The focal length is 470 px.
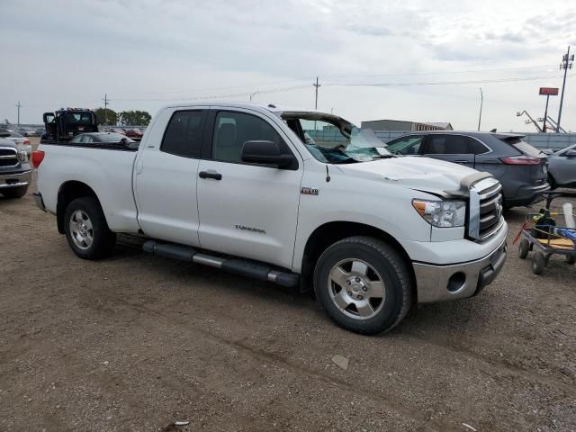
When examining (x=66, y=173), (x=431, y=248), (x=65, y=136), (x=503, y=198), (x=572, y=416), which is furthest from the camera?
(x=65, y=136)

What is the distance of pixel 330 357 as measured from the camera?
11.4 feet

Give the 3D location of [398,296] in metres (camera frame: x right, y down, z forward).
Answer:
(0.84, 0.61, 3.55)

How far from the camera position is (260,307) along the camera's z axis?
14.4 feet

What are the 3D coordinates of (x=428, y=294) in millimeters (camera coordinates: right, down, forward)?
(1068, 597, 3527)

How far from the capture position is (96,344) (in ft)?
11.9

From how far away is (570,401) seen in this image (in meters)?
2.98

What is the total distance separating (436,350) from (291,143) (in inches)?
81.7

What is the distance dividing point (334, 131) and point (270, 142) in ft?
4.68

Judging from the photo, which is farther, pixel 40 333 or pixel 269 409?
pixel 40 333

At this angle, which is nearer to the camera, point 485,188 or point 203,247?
point 485,188

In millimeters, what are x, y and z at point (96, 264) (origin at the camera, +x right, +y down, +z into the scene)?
(-2315, 583, 5629)

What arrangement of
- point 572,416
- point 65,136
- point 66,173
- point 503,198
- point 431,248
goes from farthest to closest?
point 65,136 > point 503,198 > point 66,173 > point 431,248 > point 572,416

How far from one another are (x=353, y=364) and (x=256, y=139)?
2151 mm

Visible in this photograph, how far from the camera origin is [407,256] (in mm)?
3650

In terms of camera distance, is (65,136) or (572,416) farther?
(65,136)

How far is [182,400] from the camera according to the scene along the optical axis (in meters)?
2.90

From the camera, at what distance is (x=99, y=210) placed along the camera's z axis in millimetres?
5484

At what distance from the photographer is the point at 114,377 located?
124 inches

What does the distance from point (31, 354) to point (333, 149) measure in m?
2.97

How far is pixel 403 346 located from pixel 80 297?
122 inches

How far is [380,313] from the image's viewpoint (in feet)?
12.0

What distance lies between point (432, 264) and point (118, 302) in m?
2.93
